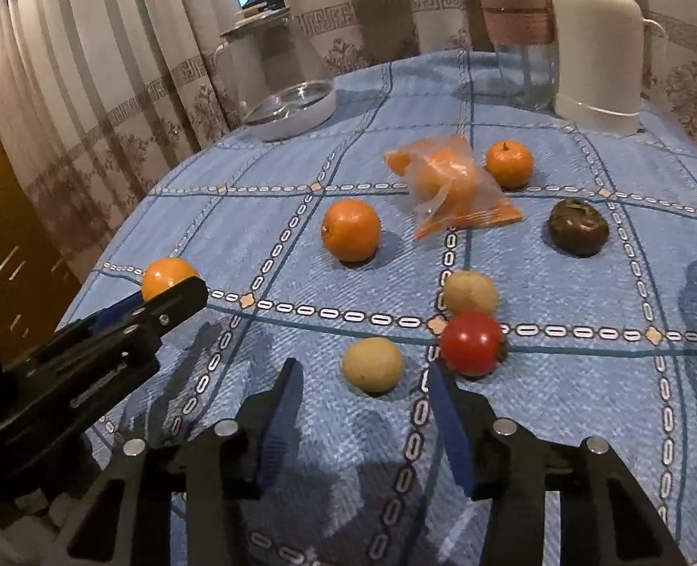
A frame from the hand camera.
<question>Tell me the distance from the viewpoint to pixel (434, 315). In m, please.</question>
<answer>around 0.169 metres</answer>
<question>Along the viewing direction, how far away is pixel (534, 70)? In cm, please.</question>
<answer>around 30.1 centimetres</answer>
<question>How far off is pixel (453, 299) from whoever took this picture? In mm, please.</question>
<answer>around 153 millimetres</answer>
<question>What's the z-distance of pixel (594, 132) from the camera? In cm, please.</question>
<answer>around 24.8 centimetres</answer>
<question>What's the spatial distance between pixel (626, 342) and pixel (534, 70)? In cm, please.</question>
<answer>around 37.2 centimetres</answer>
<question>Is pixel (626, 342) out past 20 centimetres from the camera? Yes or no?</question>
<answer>no</answer>
